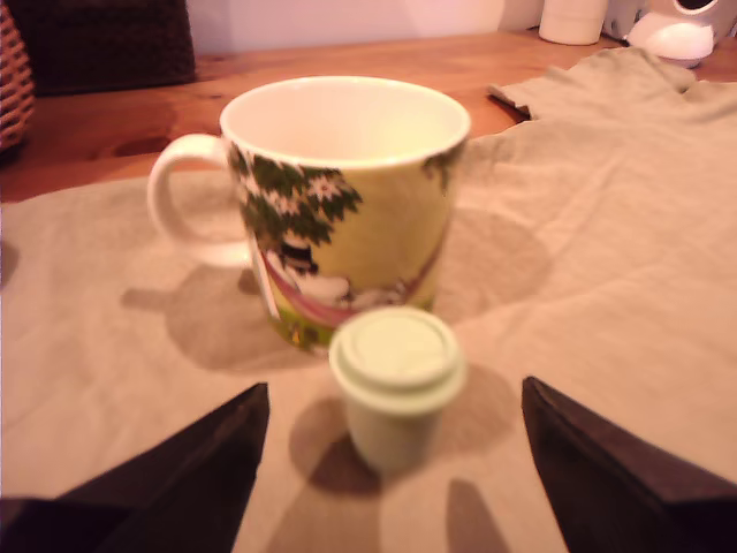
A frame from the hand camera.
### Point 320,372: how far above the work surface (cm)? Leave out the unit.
0.0

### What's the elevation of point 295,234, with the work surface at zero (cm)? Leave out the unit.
5.6

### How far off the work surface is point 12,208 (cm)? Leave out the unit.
1.6

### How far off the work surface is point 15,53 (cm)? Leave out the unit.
5.8

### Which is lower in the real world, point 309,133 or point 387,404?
point 387,404

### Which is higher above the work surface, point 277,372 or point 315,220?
point 315,220

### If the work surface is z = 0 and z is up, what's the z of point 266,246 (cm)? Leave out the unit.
4.7

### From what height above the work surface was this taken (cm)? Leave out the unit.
14.1

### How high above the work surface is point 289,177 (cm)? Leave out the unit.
7.6

